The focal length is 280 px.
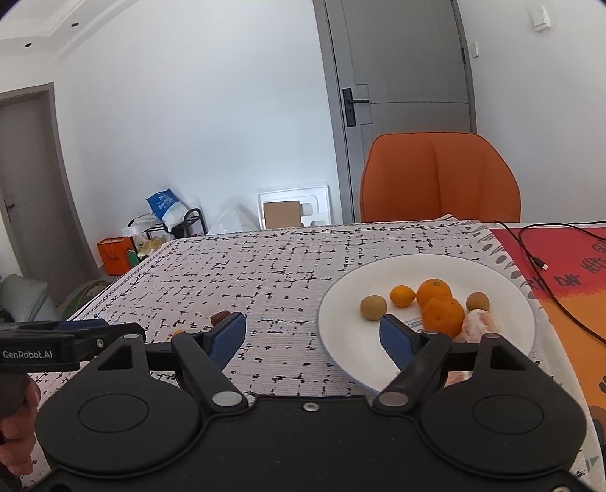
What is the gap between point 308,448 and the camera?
0.043 metres

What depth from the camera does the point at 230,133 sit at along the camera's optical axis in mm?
1683

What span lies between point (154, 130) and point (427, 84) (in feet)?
6.193

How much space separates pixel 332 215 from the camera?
180.3 cm

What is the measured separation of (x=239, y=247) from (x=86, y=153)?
254.5cm

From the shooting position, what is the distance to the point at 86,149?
1.865 meters

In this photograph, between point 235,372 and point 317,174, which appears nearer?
point 235,372

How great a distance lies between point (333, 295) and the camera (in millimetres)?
280

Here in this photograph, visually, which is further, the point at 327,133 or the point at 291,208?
the point at 291,208

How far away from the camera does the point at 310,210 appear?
1.792m

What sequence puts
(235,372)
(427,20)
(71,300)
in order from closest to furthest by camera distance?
(235,372) → (427,20) → (71,300)

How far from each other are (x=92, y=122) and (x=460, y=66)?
2860 mm

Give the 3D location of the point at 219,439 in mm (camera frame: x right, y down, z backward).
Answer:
(-18, 36, -43)

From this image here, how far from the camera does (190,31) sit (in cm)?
137.0

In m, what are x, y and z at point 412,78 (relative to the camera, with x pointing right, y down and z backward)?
(0.586, -0.992, -1.345)

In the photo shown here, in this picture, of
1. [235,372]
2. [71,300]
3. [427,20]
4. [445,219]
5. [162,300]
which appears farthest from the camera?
[71,300]

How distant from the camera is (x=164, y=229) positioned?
1903 millimetres

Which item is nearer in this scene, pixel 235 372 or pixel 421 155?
pixel 235 372

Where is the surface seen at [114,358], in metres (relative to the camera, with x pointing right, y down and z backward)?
(-0.061, 0.034, -0.067)

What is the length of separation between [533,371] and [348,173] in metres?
1.692

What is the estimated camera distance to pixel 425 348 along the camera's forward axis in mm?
81

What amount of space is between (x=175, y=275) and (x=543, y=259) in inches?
23.77

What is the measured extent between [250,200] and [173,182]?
65.0 cm
